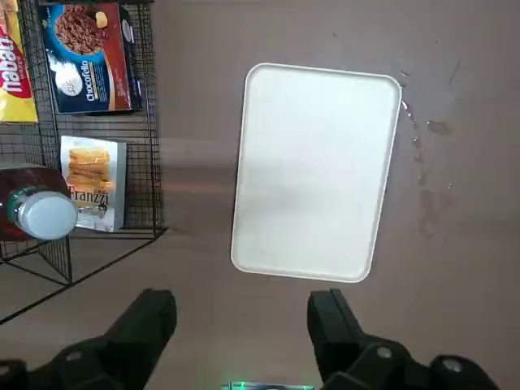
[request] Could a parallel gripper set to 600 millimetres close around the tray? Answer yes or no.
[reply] Yes
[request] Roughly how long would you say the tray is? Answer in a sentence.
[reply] I'd guess 382 millimetres.
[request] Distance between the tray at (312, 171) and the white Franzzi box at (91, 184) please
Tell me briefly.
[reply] roughly 383 millimetres
